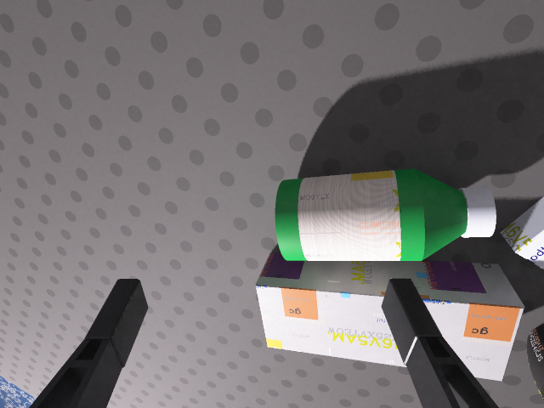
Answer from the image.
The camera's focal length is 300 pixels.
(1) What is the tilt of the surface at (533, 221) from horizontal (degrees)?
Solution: Roughly 90°
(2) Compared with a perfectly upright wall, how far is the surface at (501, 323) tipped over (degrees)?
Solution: Roughly 90°
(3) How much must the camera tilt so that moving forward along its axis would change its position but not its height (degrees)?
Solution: Roughly 59°
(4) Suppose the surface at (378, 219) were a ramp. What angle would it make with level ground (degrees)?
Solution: Roughly 25°
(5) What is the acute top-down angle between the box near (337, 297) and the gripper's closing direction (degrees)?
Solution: Roughly 8°
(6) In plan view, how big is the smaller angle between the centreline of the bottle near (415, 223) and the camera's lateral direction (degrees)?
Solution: Roughly 11°
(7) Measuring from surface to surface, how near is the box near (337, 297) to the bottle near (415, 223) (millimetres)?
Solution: Roughly 21mm
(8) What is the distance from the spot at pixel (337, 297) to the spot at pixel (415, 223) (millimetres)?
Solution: Roughly 84mm
